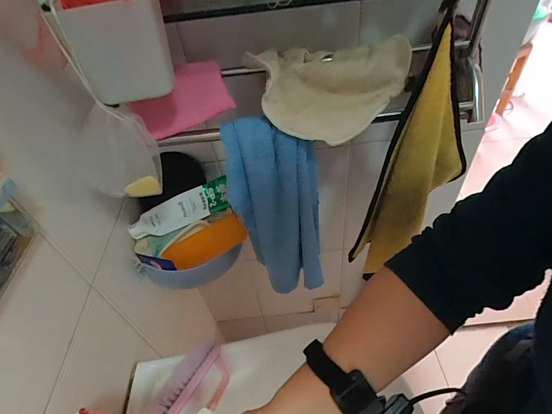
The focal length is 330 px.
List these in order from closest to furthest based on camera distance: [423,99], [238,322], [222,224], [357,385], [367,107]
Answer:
[357,385], [423,99], [367,107], [222,224], [238,322]

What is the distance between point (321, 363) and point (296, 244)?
0.24m

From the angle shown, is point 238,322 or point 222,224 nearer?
point 222,224

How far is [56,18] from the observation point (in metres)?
0.27

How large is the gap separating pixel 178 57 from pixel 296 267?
0.39m

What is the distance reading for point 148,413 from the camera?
1.474ft

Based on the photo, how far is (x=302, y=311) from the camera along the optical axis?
109.6 cm

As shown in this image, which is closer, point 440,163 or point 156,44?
point 156,44

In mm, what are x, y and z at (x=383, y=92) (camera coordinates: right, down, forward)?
(137, -146, 419)

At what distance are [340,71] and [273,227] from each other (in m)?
0.24

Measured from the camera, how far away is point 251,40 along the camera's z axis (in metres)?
0.40

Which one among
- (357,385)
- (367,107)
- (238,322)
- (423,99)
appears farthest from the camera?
(238,322)

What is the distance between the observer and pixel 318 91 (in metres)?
0.41

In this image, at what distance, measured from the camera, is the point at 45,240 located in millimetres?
378

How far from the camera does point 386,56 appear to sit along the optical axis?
0.41 m

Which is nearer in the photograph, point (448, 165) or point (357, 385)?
point (357, 385)

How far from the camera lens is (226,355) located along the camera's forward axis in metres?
0.54

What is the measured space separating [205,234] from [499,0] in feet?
1.71

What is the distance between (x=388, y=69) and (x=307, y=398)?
38.6 cm

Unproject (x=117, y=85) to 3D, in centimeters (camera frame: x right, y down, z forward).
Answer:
(-15.6, -11.9, 32.4)

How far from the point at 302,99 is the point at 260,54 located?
0.08 meters

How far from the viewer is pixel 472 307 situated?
0.31 m

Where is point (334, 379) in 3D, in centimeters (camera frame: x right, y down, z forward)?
(5.5, 16.1, 30.8)
